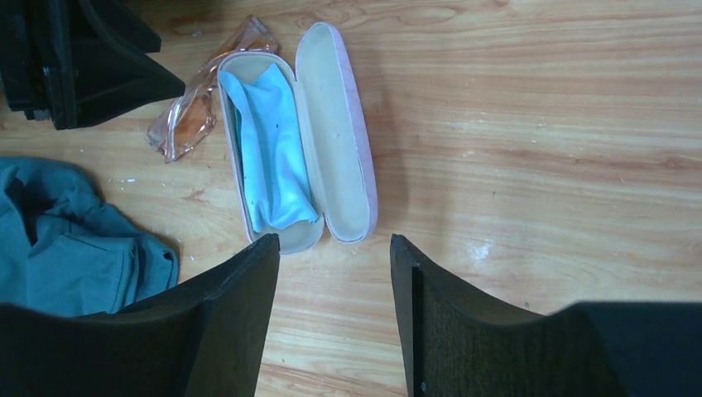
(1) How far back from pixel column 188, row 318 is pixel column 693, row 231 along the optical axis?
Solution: 16.1 centimetres.
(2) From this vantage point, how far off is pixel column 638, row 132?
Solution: 23.5 centimetres.
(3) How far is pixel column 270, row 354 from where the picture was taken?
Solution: 29.9 centimetres.
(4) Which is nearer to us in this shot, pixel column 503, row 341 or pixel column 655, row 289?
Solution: Pixel column 503, row 341.
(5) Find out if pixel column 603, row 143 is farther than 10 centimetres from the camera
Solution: Yes.
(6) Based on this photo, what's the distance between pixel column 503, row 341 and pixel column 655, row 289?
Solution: 26.3 centimetres.
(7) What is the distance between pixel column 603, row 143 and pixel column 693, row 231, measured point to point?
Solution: 7.7 centimetres.
